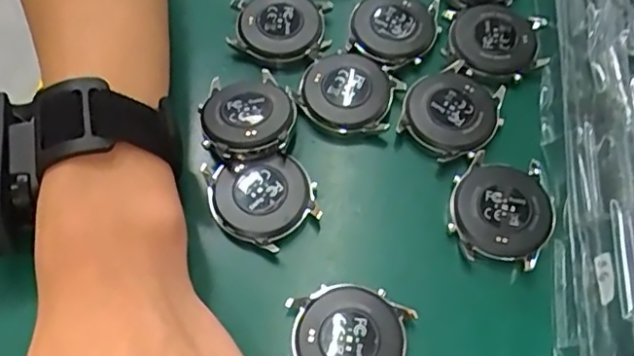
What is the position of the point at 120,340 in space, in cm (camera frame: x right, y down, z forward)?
(-6.8, 5.6, 20.6)

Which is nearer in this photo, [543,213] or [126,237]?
[126,237]

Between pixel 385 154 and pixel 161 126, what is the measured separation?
0.364 feet

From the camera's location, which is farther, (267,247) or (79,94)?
(267,247)

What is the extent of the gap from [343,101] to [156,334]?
144mm

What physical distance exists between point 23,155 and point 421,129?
17.6cm

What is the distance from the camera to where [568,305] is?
248 millimetres

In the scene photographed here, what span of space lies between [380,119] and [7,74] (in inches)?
50.21

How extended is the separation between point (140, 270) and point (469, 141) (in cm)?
15.6

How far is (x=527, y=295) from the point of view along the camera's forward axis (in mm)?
268

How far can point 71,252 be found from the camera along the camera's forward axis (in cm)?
21.8

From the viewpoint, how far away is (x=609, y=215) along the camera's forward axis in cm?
23.3

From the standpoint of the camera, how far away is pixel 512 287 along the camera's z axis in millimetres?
268

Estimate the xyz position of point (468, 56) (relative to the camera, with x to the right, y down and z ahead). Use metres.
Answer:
(0.078, -0.062, 0.309)

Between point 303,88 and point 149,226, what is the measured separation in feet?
0.361

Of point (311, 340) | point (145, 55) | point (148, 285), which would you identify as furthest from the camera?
point (145, 55)

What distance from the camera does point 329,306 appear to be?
24.9 cm

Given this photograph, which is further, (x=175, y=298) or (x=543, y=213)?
(x=543, y=213)

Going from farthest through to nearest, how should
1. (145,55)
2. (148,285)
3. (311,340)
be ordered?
(145,55) → (311,340) → (148,285)

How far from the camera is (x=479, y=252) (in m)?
0.265

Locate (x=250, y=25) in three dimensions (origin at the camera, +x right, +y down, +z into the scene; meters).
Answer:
(-0.035, -0.081, 0.319)

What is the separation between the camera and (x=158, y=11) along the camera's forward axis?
0.964ft

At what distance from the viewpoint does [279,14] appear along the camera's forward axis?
318 millimetres
